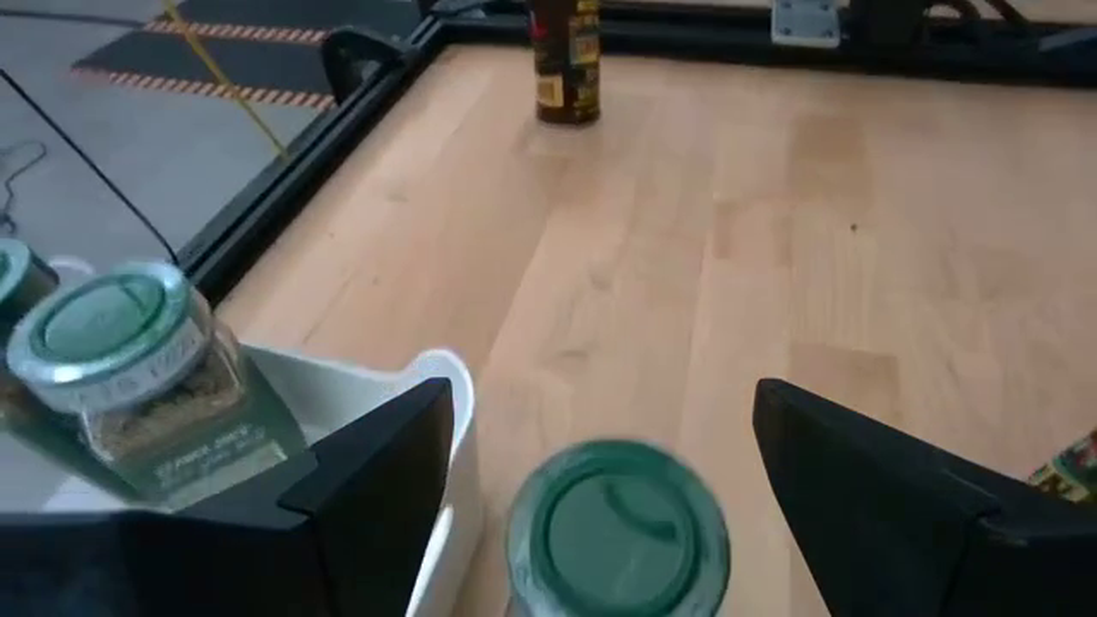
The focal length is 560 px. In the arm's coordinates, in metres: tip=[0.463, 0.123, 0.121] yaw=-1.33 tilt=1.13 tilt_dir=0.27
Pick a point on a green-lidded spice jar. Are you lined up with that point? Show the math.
Green-lidded spice jar: at (127, 359)
Going straight down, the gripper lands at: (603, 447)
Gap right in the picture ≈ -0.118 m
Gap up in the picture ≈ 0.026 m
Picture right, in the arm's axes = (cos(yaw), sin(yaw)) = (cos(-1.33), sin(-1.33)) = (0.238, -0.971)
Picture up, in the arm's axes = (-sin(yaw), cos(yaw)) = (0.971, 0.238)
Move = gap right × picture right + gap up × picture up = -0.118 × (0.238, -0.971) + 0.026 × (0.971, 0.238) = (-0.003, 0.121) m
Target = tip + move = (0.463, 0.123) + (-0.003, 0.121) = (0.460, 0.244) m
Distance to move = √((-0.003)² + 0.121²) = 0.121 m
Lined up (within 0.02 m)? 0.121 ≥ 0.02, so no
